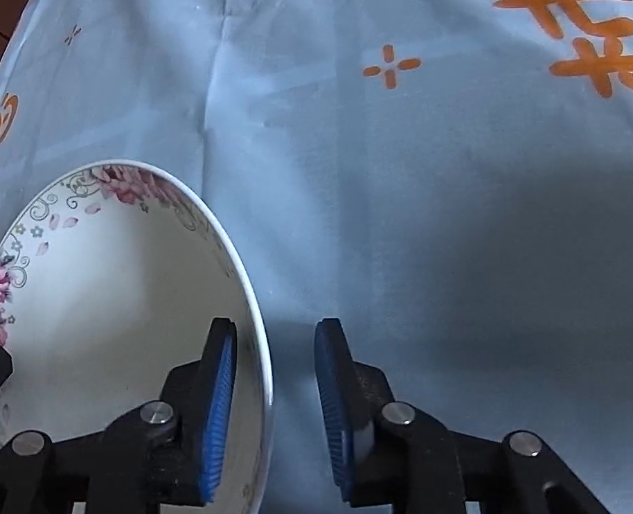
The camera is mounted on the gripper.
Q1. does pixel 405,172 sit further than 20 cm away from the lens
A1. No

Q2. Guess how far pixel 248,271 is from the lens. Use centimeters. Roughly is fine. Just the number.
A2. 15

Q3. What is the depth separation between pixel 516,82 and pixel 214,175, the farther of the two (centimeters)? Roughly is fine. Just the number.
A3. 4

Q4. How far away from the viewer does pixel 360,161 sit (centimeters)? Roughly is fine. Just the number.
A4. 14

